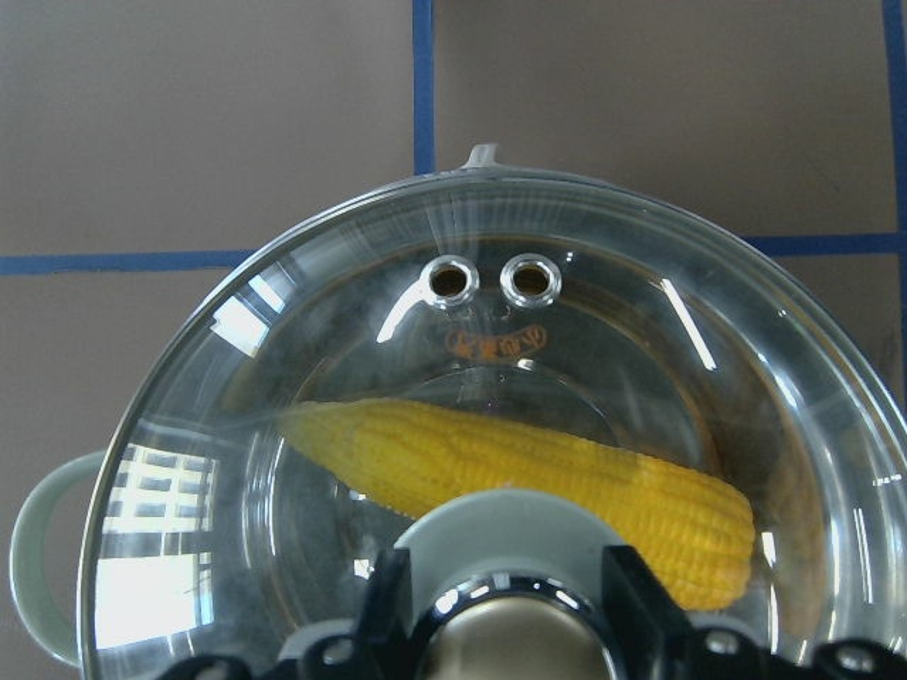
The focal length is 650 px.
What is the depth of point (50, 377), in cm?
33.5
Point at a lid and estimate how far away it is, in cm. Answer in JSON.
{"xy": [275, 488], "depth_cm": 24.4}
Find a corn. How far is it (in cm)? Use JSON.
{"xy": [414, 454], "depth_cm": 23.4}
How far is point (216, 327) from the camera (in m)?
0.204
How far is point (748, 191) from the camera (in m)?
0.330
